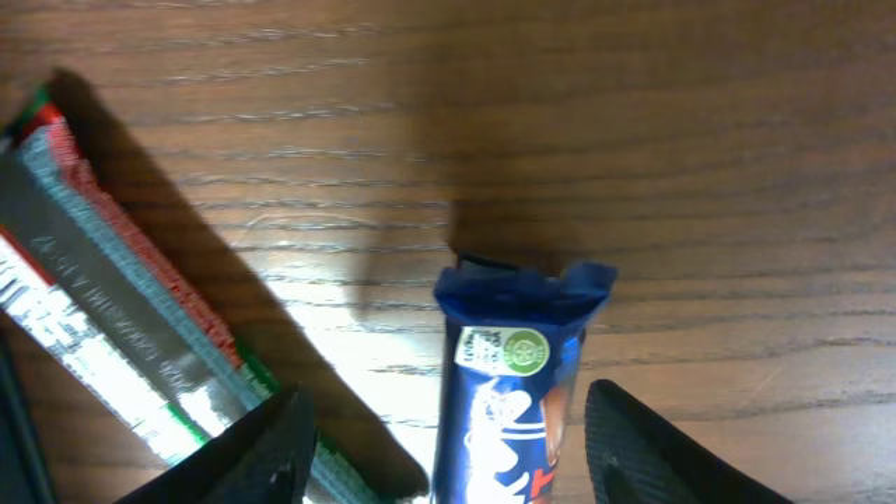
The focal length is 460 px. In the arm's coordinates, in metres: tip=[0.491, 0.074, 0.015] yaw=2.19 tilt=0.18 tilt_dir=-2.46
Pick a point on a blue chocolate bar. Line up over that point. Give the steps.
Blue chocolate bar: pixel (506, 406)
Where the gripper would land: (443, 391)
Offset right in the image ~ 0.015 m
Offset up in the image ~ -0.002 m
Image right, in the arm's axes = (cos(yaw), sin(yaw)) = (cos(2.19), sin(2.19)) = (-0.580, 0.814)
Image up, in the arm's axes = (-sin(yaw), cos(yaw)) = (-0.814, -0.580)
Move = offset right * image right + offset up * image up = 0.015 * (-0.580, 0.814) + (-0.002) * (-0.814, -0.580) = (-0.007, 0.013) m
Target = tip + move = (0.491, 0.074) + (-0.007, 0.013) = (0.484, 0.087) m
Length of the move = sqrt((-0.007)**2 + 0.013**2) = 0.015 m
Lined up before the move (within 0.02 m)? 0.015 < 0.02, so yes
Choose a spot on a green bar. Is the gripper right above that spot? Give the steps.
Green bar: pixel (114, 322)
Where the gripper would land: (443, 391)
Offset right in the image ~ -0.071 m
Offset up in the image ~ 0.017 m
Image right, in the arm's axes = (cos(yaw), sin(yaw)) = (cos(2.19), sin(2.19)) = (-0.580, 0.814)
Image up, in the arm's axes = (-sin(yaw), cos(yaw)) = (-0.814, -0.580)
Move = offset right * image right + offset up * image up = -0.071 * (-0.580, 0.814) + 0.017 * (-0.814, -0.580) = (0.027, -0.068) m
Target = tip + move = (0.491, 0.074) + (0.027, -0.068) = (0.518, 0.006) m
Length of the move = sqrt(0.027**2 + (-0.068)**2) = 0.073 m
Lined up (within 0.02 m)? 0.073 >= 0.02, so no
